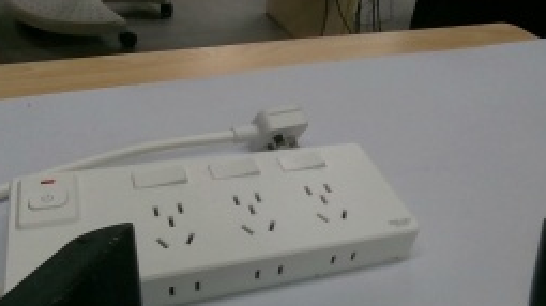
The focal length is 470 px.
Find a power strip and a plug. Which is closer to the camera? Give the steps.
Power strip: at (266, 219), depth ≈ 25.5 cm
Plug: at (279, 125), depth ≈ 31.2 cm
Compare the depths: 25.5 < 31.2
Answer: power strip
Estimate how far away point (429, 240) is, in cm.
29.9
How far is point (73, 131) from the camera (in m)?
0.327
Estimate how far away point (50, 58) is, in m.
1.676
